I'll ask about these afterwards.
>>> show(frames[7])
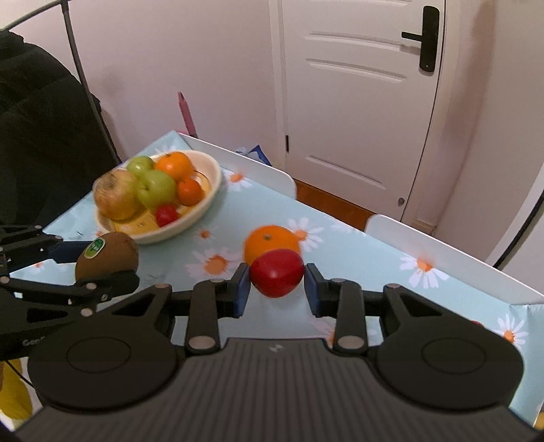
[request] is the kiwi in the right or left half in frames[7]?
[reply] left
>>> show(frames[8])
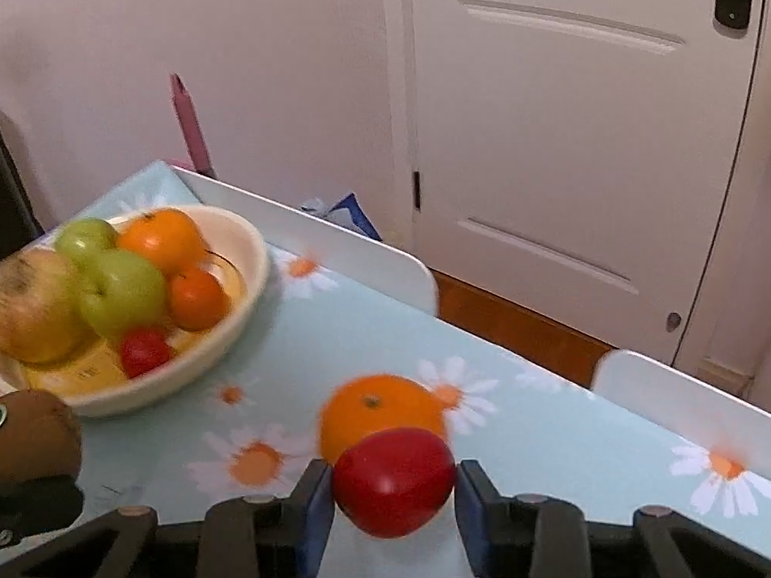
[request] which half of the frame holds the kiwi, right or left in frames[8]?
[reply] left
